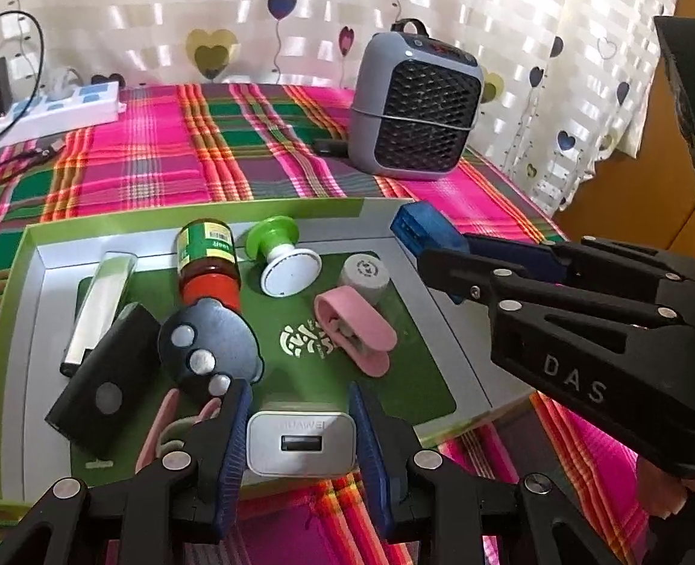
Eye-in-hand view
Prompt: From the camera, how far is the green tray at 202,213?
Response: The green tray at 202,213 has a depth from the camera of 18.7 centimeters.

Prompt: Tell me the distance from the viewpoint to the white USB charger at 299,442.
Response: The distance from the camera to the white USB charger at 299,442 comes out to 10.0 centimeters.

Prompt: Depth of the spot at 143,260 from the viewer?
Response: The z-distance from the camera to the spot at 143,260 is 18.7 centimeters.

Prompt: The green tray at 202,213 to the white USB charger at 299,442, how far?
Response: As the crow flies, the green tray at 202,213 to the white USB charger at 299,442 is 13.7 centimeters.

Prompt: Hey, which is nearer the camera, the spot at 536,268 or the spot at 99,378?
Response: Weighing the spot at 536,268 against the spot at 99,378 for camera distance, the nearer is the spot at 99,378.

